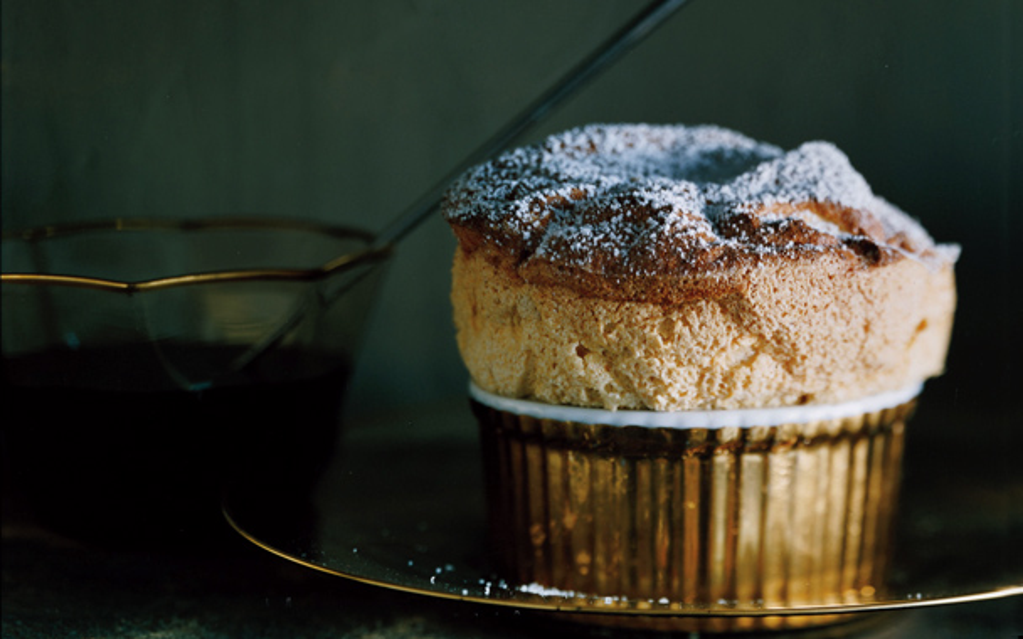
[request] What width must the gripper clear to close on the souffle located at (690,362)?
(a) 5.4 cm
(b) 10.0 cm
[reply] (b) 10.0 cm
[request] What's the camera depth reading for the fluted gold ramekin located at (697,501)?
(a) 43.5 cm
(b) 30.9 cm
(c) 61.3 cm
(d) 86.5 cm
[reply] (b) 30.9 cm
